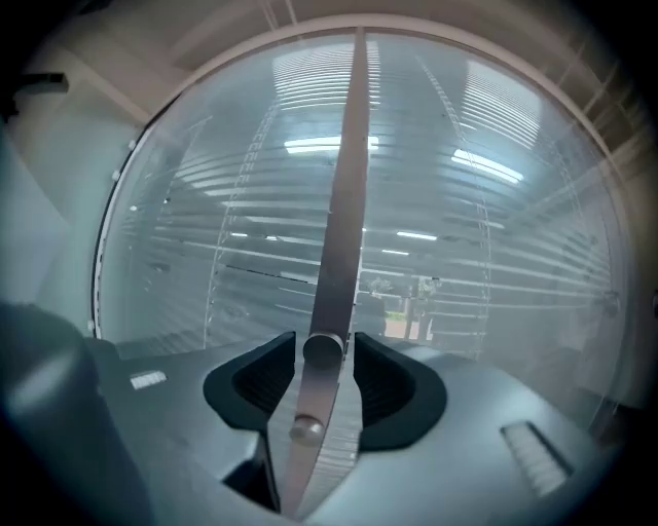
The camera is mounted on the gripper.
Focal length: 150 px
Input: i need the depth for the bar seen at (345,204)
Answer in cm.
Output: Approximately 10.9 cm.
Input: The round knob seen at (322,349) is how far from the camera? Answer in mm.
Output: Depth: 95 mm.
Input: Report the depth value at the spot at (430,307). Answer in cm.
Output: That's 15.1 cm.
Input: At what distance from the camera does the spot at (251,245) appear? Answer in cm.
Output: It's about 19.9 cm away.
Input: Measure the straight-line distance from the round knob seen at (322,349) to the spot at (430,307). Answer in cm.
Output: I get 13.0 cm.
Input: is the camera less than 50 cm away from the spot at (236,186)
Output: yes
